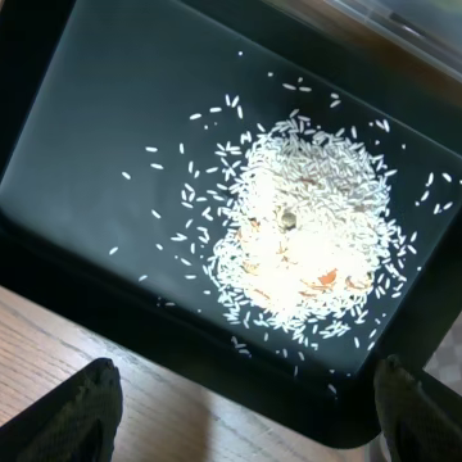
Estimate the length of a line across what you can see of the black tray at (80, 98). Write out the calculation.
Real size: about 18.9 cm
Edge pixels: (141, 353), (305, 26)
Apparent size = sqrt((305 - 141)^2 + (353 - 26)^2) = 366 px
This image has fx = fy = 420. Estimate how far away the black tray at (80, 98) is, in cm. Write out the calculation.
Depth = focal length * real size / apparent size = 420 * 18.9 / 366 = 21.7 cm
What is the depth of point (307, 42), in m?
0.211
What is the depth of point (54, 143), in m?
0.244
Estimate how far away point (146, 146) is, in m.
0.242
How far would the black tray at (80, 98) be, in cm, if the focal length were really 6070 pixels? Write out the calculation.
Depth = focal length * real size / apparent size = 6070 * 18.9 / 366 = 313.5 cm
